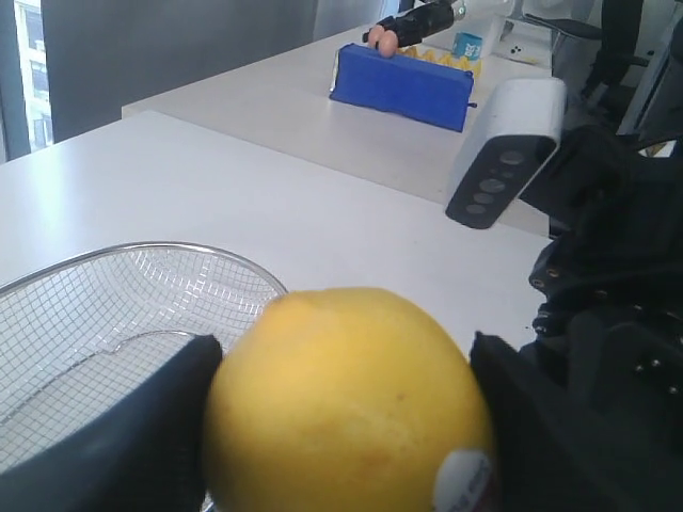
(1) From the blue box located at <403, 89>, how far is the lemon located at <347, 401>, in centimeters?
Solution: about 100 centimeters
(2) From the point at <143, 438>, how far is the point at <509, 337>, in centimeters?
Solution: about 47 centimeters
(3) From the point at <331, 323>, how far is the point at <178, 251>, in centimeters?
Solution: about 34 centimeters
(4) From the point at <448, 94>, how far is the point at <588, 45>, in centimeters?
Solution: about 198 centimeters
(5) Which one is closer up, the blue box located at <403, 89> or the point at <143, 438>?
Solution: the point at <143, 438>
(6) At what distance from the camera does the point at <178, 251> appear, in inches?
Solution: about 17 inches
